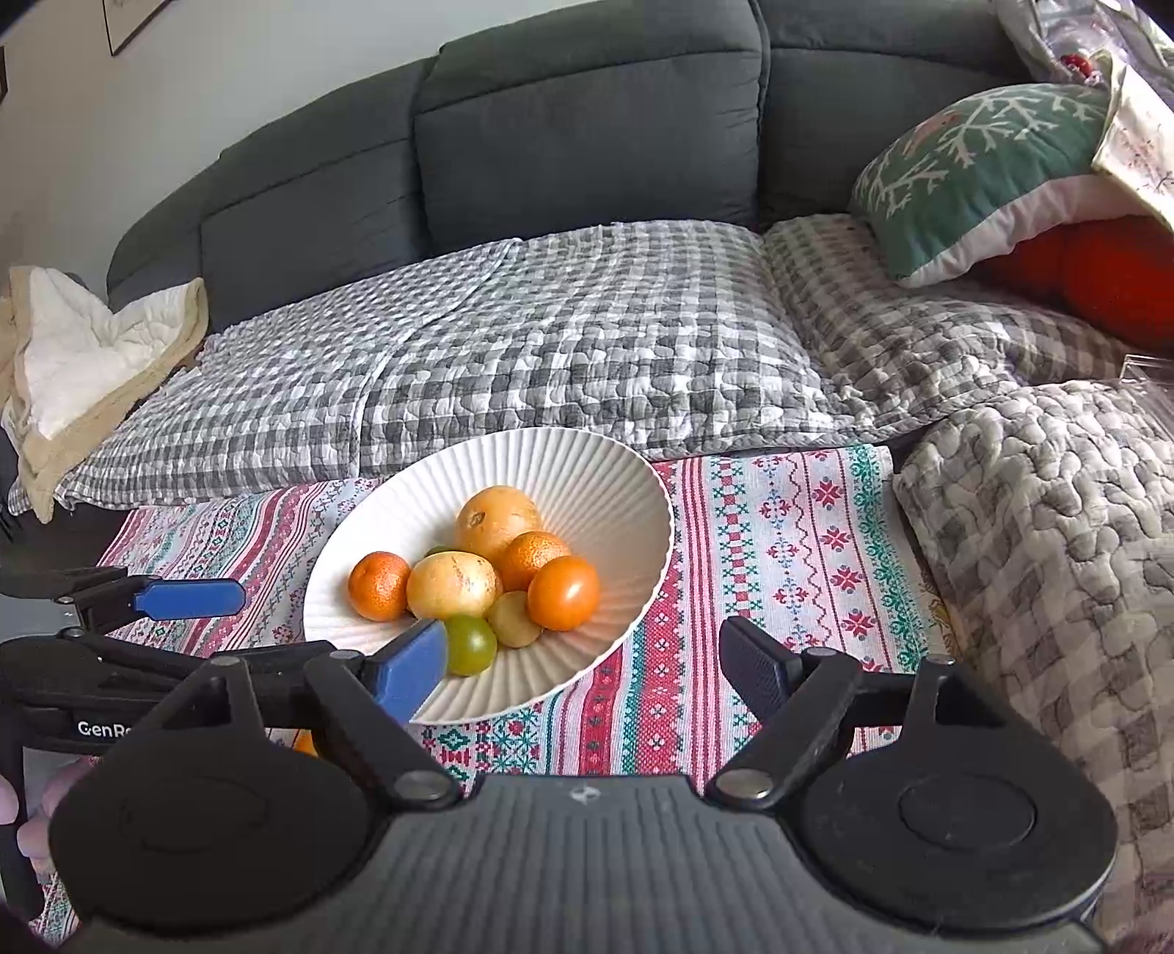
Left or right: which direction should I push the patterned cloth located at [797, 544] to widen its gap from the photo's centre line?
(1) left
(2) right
2

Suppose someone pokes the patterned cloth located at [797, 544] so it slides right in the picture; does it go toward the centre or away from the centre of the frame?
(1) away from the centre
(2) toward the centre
1

